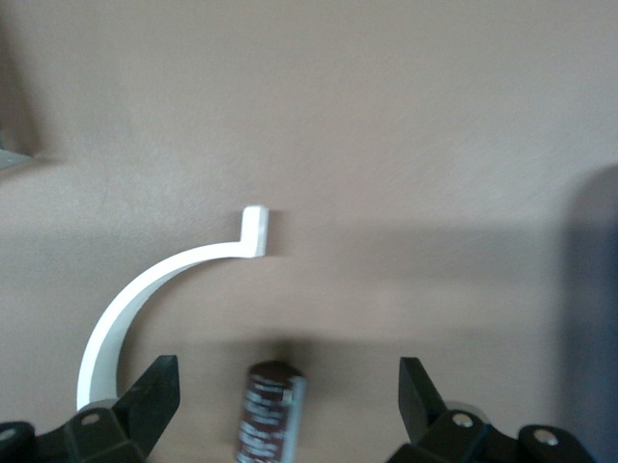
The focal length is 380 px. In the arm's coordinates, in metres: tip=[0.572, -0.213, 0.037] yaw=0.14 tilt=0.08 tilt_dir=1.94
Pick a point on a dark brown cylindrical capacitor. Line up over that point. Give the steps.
Dark brown cylindrical capacitor: at (273, 397)
Where the gripper would land: (295, 346)
Offset right in the image ≈ -0.008 m
Offset up in the image ≈ -0.017 m
Image right, in the arm's axes = (cos(yaw), sin(yaw)) = (cos(0.14), sin(0.14)) = (0.990, 0.140)
Image up, in the arm's axes = (-sin(yaw), cos(yaw)) = (-0.140, 0.990)
Move = offset right * image right + offset up * image up = -0.008 * (0.990, 0.140) + (-0.017) * (-0.140, 0.990) = (-0.006, -0.018) m
Goal = tip + move = (0.572, -0.213) + (-0.006, -0.018) = (0.566, -0.231) m
Length of the move = sqrt((-0.006)^2 + (-0.018)^2) = 0.019 m
Lined up before the move (within 0.02 m)? 0.019 < 0.02, so yes
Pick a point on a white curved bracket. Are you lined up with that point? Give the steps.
White curved bracket: at (101, 354)
Where the gripper would land: (295, 346)
Offset right in the image ≈ -0.098 m
Offset up in the image ≈ 0.003 m
Image right, in the arm's axes = (cos(yaw), sin(yaw)) = (cos(0.14), sin(0.14)) = (0.990, 0.140)
Image up, in the arm's axes = (-sin(yaw), cos(yaw)) = (-0.140, 0.990)
Move = offset right * image right + offset up * image up = -0.098 * (0.990, 0.140) + 0.003 * (-0.140, 0.990) = (-0.097, -0.011) m
Goal = tip + move = (0.572, -0.213) + (-0.097, -0.011) = (0.475, -0.224) m
Length of the move = sqrt((-0.097)^2 + (-0.011)^2) = 0.098 m
Lined up (within 0.02 m)? 0.098 >= 0.02, so no
